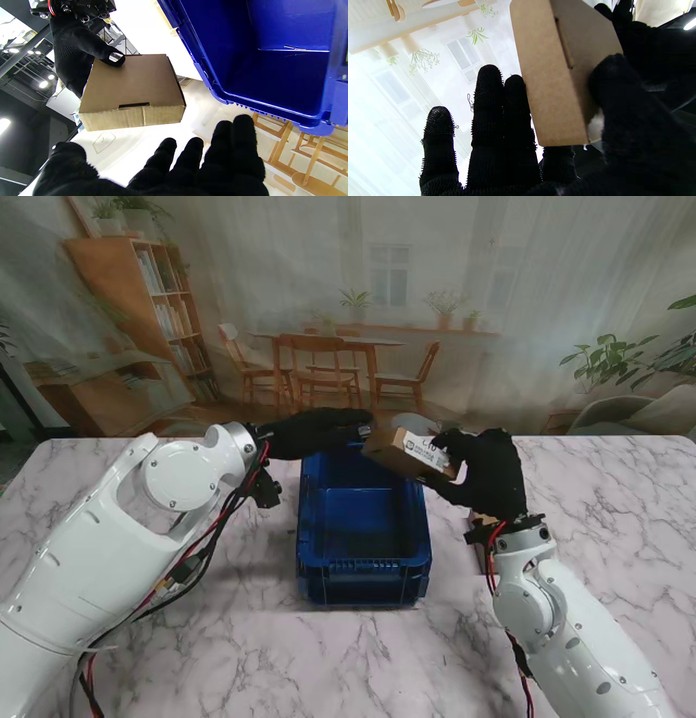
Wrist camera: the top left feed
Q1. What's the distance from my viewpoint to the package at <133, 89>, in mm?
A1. It's roughly 163 millimetres from the lens.

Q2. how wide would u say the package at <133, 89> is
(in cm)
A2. Best guess: 10.4 centimetres.

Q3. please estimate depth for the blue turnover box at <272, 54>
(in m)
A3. 0.308 metres.

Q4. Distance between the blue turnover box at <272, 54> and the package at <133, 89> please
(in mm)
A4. Somewhere around 305 millimetres.

